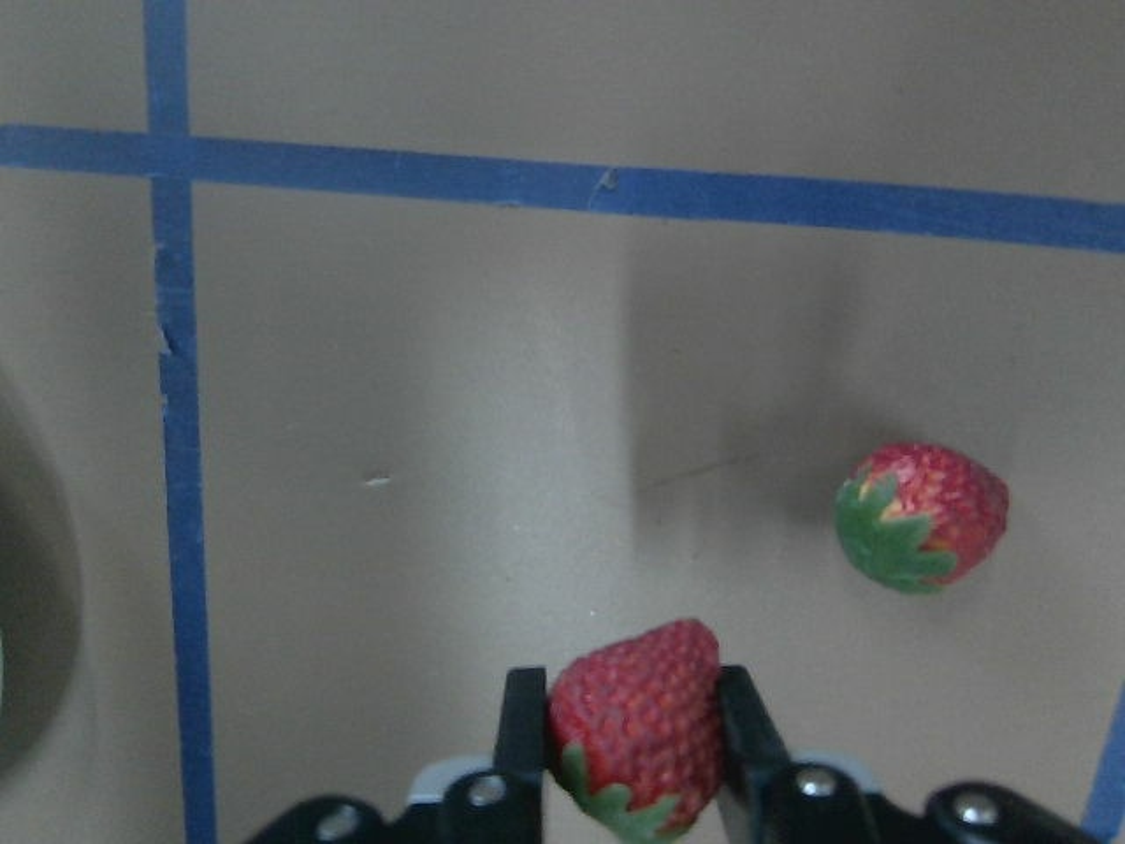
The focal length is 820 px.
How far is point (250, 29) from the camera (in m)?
0.18
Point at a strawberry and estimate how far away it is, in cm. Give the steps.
Location: (920, 509)
Edge pixels: (876, 579), (960, 453)
Span in pixels = √((960 − 876)² + (579 − 453)²) = 151 px
True span ≈ 3.0 cm
Distance from the camera = focal length × true span ÷ span in pixels = 820 × 3.0 ÷ 151 = 16.3 cm
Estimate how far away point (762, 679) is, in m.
0.20
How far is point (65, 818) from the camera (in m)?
0.24
